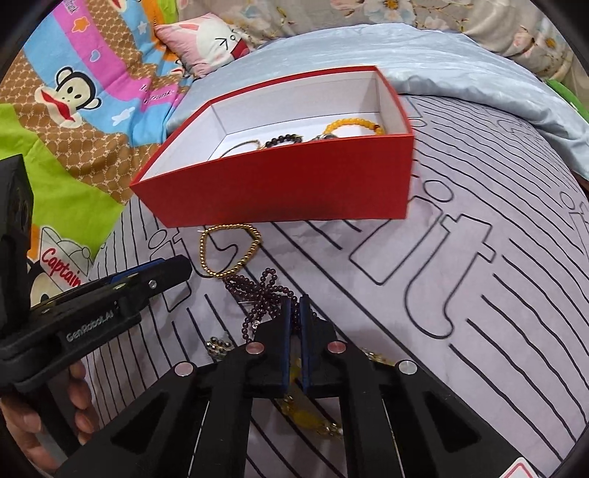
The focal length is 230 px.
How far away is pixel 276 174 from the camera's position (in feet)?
0.43

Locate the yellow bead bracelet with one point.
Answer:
[305, 417]

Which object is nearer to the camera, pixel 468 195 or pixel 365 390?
pixel 365 390

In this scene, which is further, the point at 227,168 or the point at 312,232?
the point at 312,232

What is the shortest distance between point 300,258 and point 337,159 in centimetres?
6.9

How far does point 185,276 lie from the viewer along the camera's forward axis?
0.15 m

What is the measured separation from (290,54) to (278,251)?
2.030ft

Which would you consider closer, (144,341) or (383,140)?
(383,140)

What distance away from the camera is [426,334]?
0.10m

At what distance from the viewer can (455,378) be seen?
0.09 meters

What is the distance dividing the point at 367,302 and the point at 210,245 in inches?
5.16

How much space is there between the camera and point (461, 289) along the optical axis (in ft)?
0.36

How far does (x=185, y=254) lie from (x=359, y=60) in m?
0.43

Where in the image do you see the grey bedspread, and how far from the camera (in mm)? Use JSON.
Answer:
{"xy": [478, 294], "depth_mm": 104}

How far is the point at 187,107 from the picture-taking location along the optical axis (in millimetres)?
377

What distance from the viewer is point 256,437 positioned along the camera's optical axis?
0.10 meters

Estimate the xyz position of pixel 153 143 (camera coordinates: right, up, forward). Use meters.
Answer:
(-0.292, 0.214, 0.366)

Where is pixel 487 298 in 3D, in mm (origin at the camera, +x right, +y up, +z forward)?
(117, -31, 100)

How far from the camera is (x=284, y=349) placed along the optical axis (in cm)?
8.0
